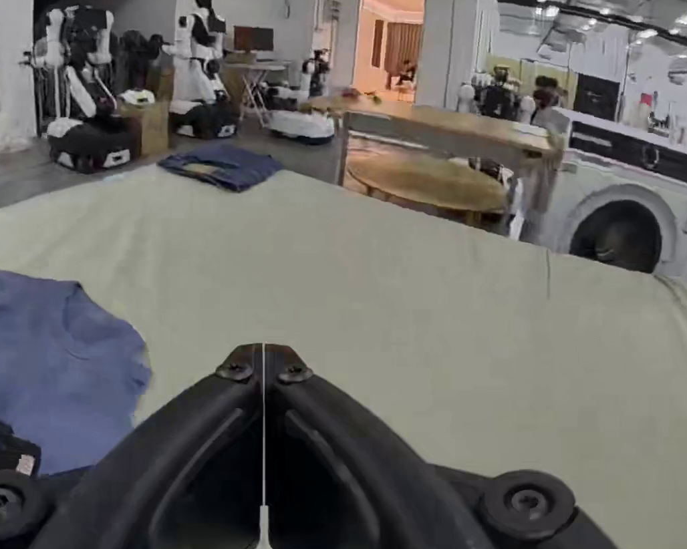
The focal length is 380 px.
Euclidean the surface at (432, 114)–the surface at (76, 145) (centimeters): 231
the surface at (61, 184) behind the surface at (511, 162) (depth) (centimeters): 75
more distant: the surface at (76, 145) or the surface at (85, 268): surface at (76, 145)
